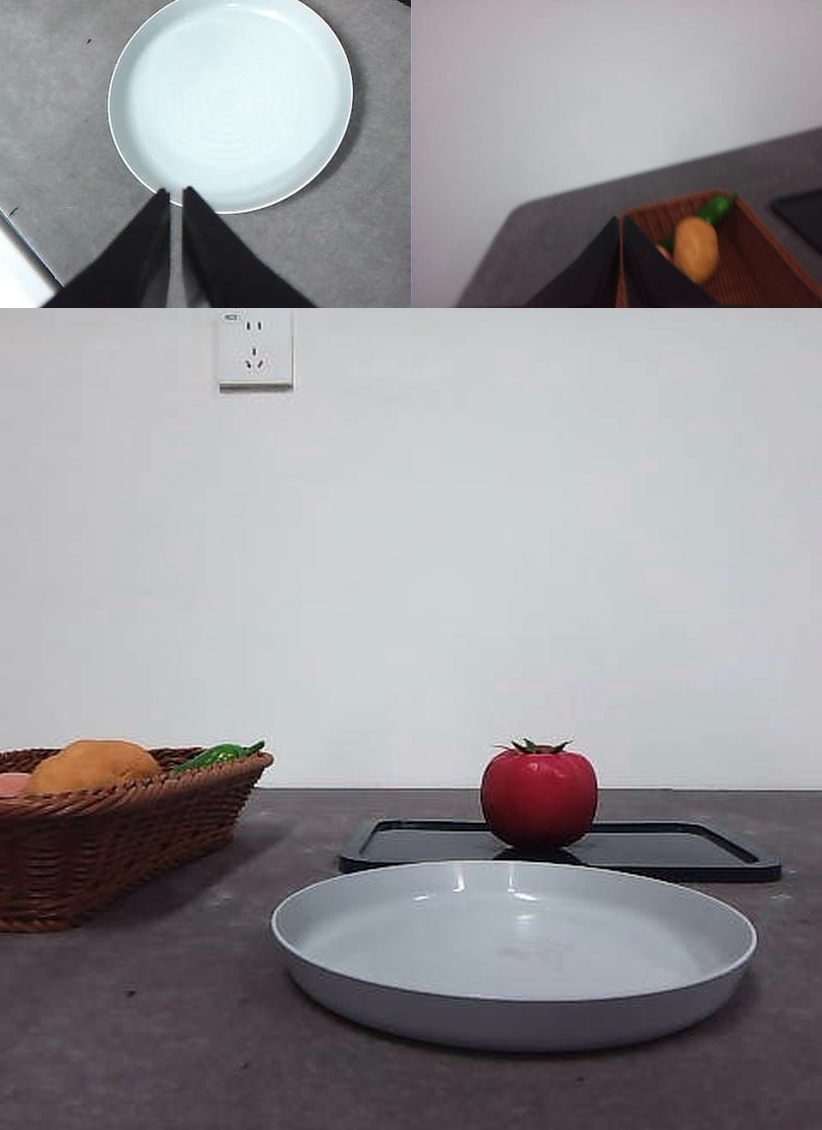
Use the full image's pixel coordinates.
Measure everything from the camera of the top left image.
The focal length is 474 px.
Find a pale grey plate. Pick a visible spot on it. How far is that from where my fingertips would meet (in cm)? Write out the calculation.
Where the fingertips would meet: at (177, 203), depth: about 12.3 cm
Pale grey plate: at (228, 96), depth: about 37.1 cm
Ahead = object depth - fingertip depth = 37.1 - 12.3 = 24.8 cm
Right of the fingertips: about 4.2 cm
Down from the fingertips: about -2.4 cm
Straight-line distance = sqrt(ahead^2 + right^2 + down^2) = sqrt(24.8^2 + 4.2^2 + (-2.4)^2) = 25.3 cm
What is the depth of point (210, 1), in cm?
39.9
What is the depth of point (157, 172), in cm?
35.9
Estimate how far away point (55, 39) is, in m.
0.439
